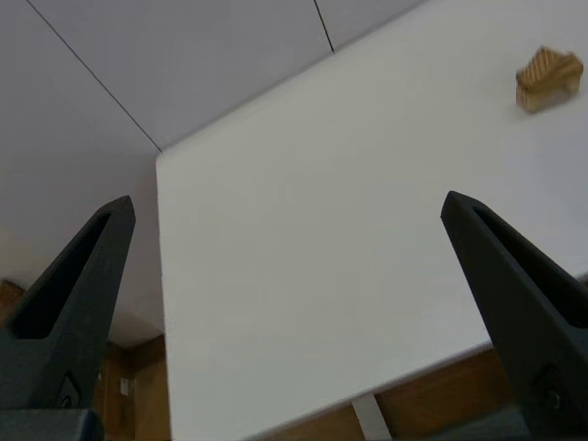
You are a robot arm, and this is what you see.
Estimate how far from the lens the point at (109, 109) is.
Roughly 0.750 metres

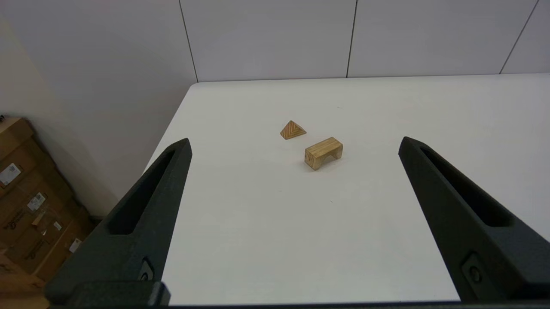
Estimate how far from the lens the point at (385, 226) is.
Roughly 0.377 metres

